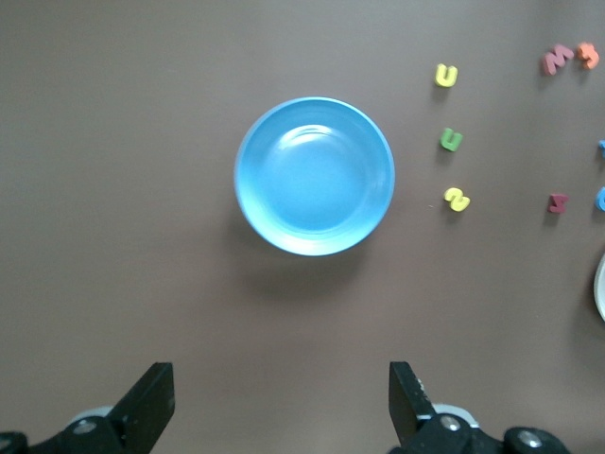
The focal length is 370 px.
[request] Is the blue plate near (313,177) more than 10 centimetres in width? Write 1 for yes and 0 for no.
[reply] 1
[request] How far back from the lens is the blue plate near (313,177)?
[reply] 47.6 centimetres
